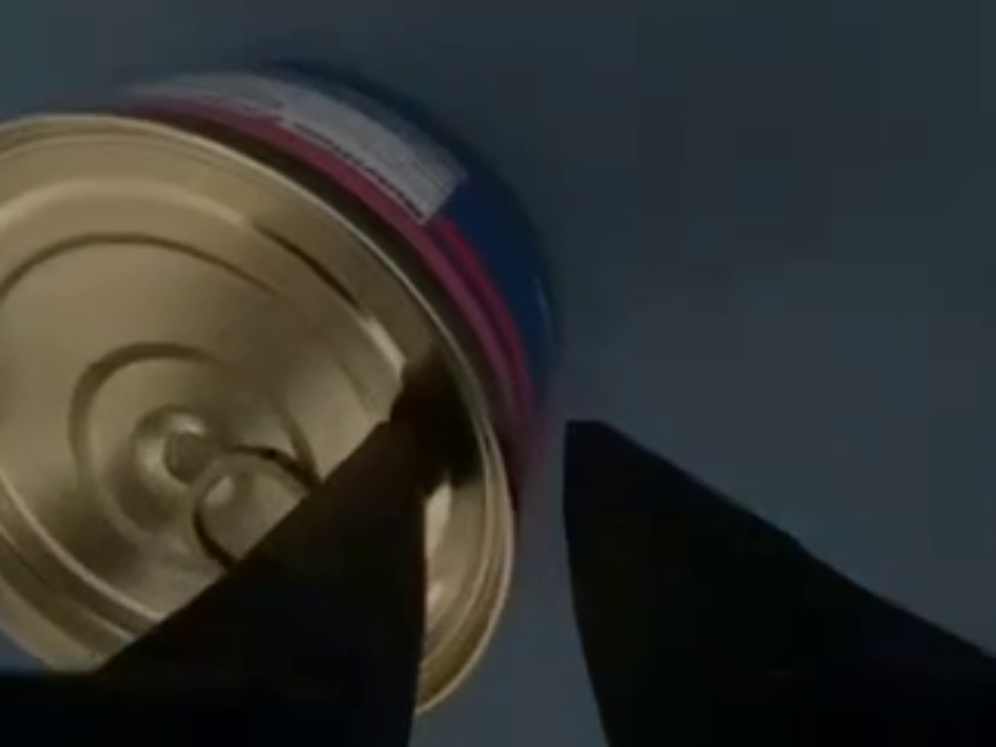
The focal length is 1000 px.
The lateral and vertical move bringing the gripper in line with the gold-topped tin at (146, 388) is 4.0 cm to the left and 0.4 cm up.
For the fingertips to be even with the gold-topped tin at (146, 388), the arm must advance 0.8 cm.
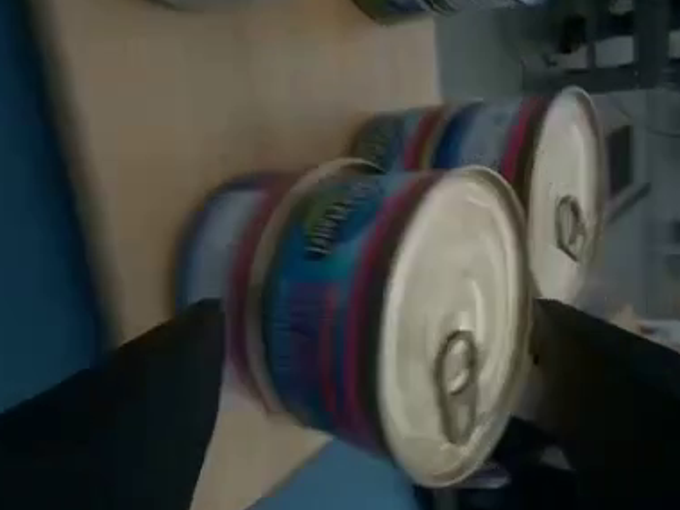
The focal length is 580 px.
For the fingertips to be even with the gold-topped tin at (408, 317), the arm must advance 2.4 cm.
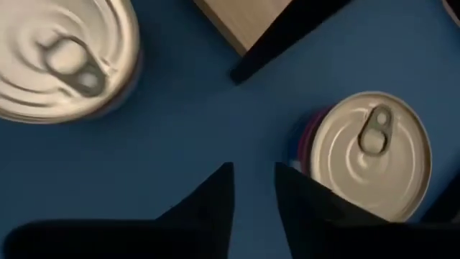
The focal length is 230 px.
For the fingertips to be even with the gold-topped tin at (370, 152), the arm must advance 3.1 cm.
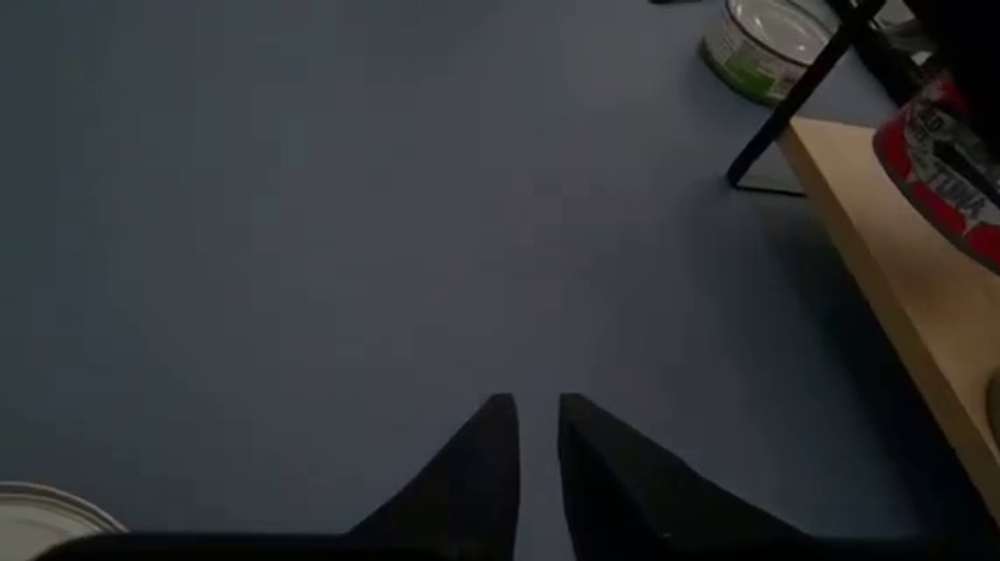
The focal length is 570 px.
For the fingertips to be even with the green-sided tin at (778, 35), the arm must advance 30.2 cm.
